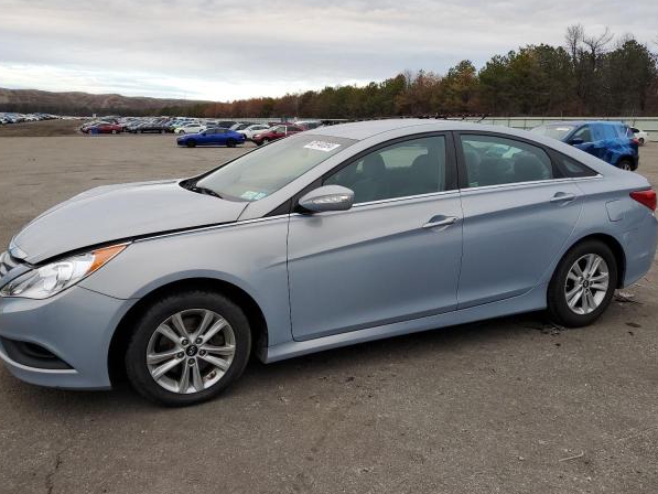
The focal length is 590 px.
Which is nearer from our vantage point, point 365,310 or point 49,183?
point 365,310

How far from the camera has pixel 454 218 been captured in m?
3.80

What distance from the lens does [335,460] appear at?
2.78 m

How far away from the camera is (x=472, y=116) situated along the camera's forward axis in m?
8.39

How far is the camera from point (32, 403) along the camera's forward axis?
3278 millimetres

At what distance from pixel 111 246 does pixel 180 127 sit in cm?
6730

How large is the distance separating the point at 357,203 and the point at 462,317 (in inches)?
42.8

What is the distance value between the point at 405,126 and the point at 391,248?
925mm

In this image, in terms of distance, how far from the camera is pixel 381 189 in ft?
12.2

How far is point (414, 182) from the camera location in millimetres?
3843

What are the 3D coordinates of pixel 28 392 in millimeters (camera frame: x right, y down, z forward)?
(-1737, 837, 3397)

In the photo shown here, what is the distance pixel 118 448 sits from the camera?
9.42ft

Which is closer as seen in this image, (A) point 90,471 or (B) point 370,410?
(A) point 90,471

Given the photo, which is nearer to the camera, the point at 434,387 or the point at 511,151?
the point at 434,387

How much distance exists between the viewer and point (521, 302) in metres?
4.21

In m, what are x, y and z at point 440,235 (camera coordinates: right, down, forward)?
(0.70, -0.07, 3.75)

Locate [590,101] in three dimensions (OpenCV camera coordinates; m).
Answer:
(32.85, -18.23, 75.42)

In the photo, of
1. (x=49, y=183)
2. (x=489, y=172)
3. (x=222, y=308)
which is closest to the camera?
(x=222, y=308)

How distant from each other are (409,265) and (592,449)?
1.40 metres

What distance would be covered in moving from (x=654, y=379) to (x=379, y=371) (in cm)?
166

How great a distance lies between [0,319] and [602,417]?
3.20 meters

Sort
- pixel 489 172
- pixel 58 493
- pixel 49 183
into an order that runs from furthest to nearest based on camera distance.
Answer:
pixel 49 183
pixel 489 172
pixel 58 493

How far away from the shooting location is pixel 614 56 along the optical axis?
71.8 metres
